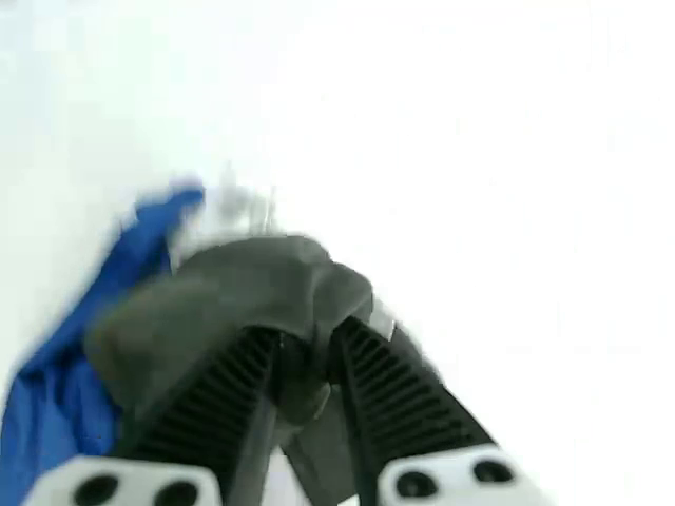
depth reading for the blue shirt at pixel [63, 370]: 0.330 meters
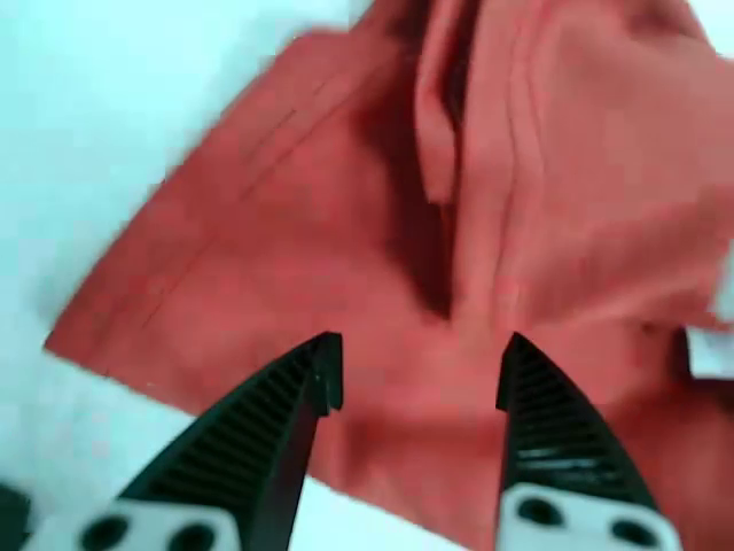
depth reading for the red shirt at pixel [551, 172]: 0.145 meters
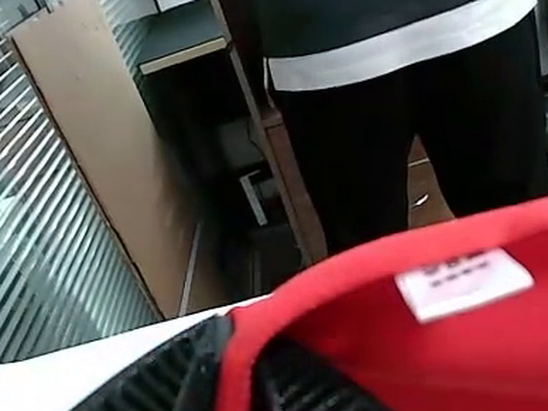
depth reading for point [496, 102]: 0.841 meters
